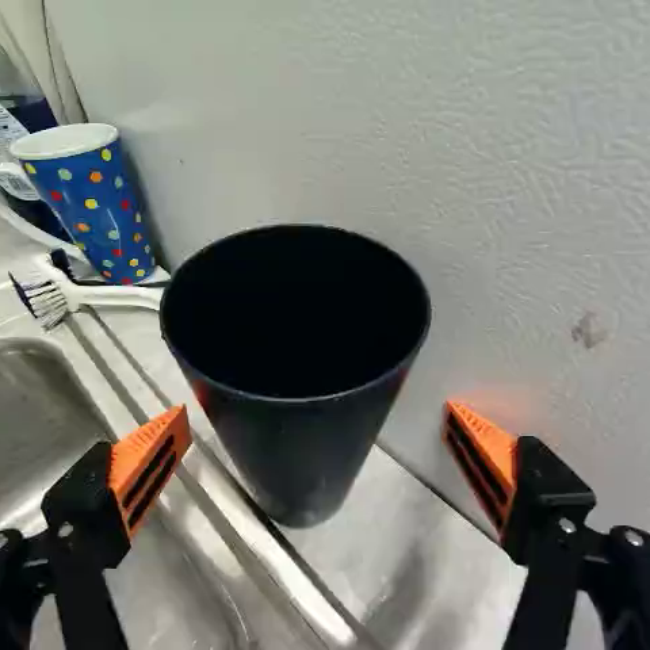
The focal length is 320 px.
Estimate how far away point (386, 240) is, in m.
0.151
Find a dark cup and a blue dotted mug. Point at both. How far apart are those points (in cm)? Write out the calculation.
Dark cup: pixel (295, 325), depth ≈ 16.6 cm
Blue dotted mug: pixel (73, 168), depth ≈ 26.9 cm
Gap in the image plane ≈ 23.6 cm
Depth gap = 26.9 − 16.6 = 10.3 cm
Straight-line distance = √(gap in the image plane² + depth gap²) = √(23.6² + 10.3²) = 25.7 cm
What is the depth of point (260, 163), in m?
0.188
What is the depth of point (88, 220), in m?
0.304
